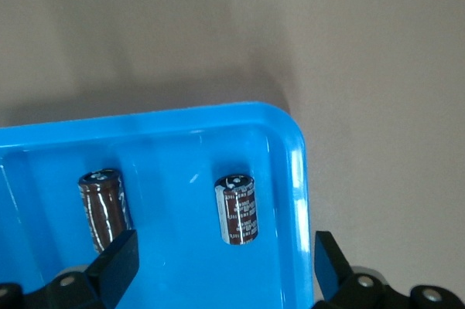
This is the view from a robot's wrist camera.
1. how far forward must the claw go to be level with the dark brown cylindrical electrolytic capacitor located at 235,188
Around 50 millimetres
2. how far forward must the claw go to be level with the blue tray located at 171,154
Around 76 millimetres
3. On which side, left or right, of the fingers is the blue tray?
Left
